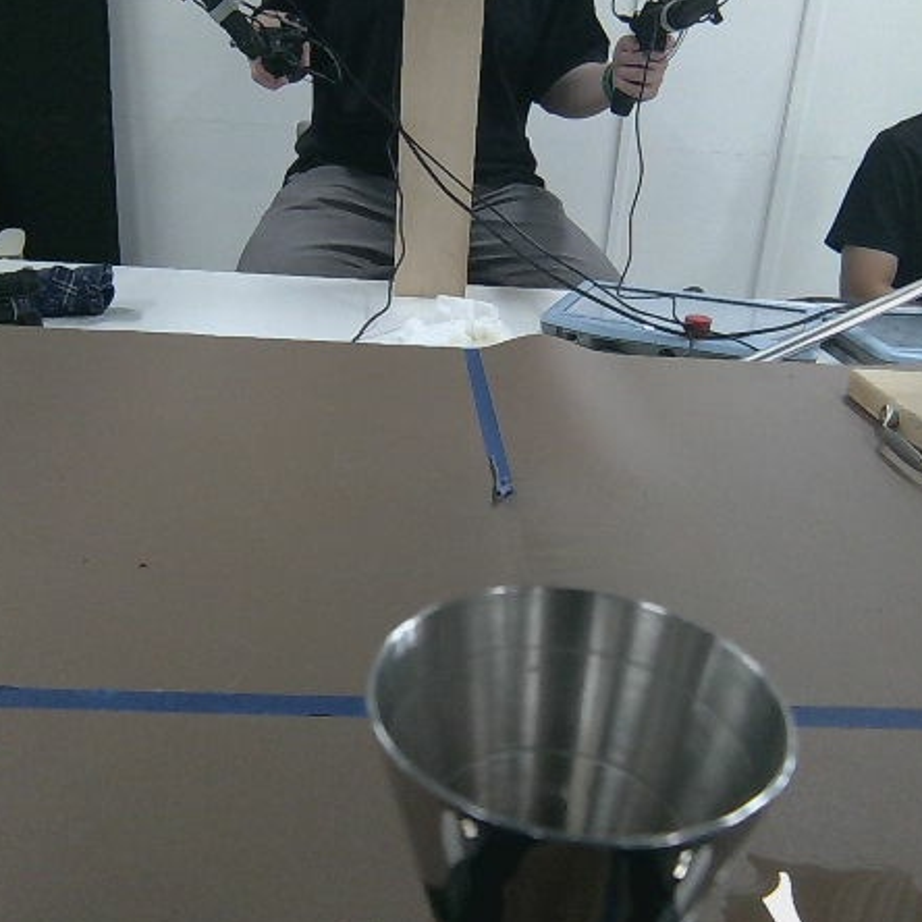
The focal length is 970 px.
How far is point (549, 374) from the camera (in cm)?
61.7
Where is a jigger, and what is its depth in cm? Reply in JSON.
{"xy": [586, 748], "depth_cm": 13.9}
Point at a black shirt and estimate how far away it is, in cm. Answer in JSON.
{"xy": [540, 25], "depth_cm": 154.9}
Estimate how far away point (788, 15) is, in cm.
236.3
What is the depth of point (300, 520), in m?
0.409
